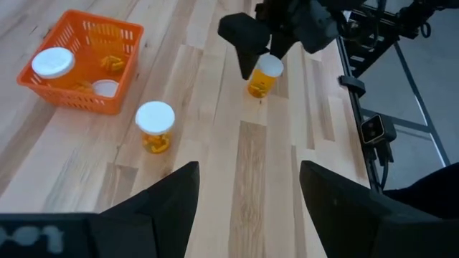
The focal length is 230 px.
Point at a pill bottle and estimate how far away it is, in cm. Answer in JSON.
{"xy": [155, 117], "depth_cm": 27.7}
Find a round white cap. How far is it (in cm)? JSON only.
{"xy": [270, 64], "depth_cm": 37.9}
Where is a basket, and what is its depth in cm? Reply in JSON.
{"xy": [69, 34], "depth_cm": 34.4}
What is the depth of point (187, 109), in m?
0.374
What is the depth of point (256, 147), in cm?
36.8
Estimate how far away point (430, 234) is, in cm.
4.4
